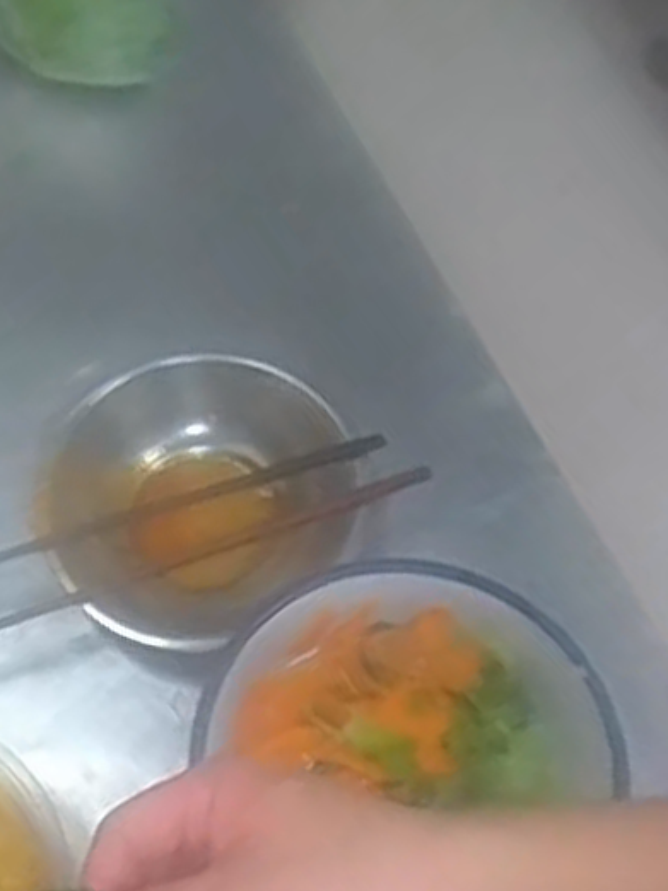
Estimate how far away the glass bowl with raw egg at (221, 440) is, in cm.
66.4
